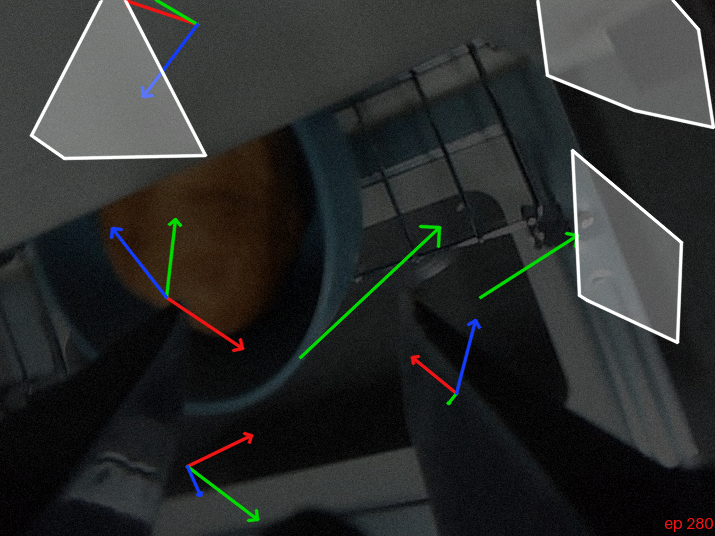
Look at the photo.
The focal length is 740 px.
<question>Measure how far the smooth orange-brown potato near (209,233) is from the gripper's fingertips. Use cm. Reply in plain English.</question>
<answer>The smooth orange-brown potato near (209,233) is 9.6 cm away.</answer>
